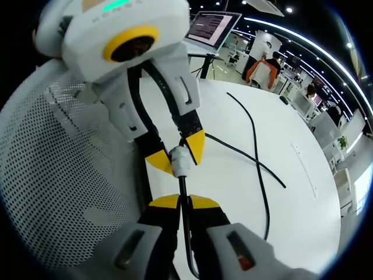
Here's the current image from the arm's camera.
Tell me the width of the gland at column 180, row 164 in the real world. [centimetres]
2.1 cm
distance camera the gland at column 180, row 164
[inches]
4.6 in
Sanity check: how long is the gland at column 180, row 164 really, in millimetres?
32 mm
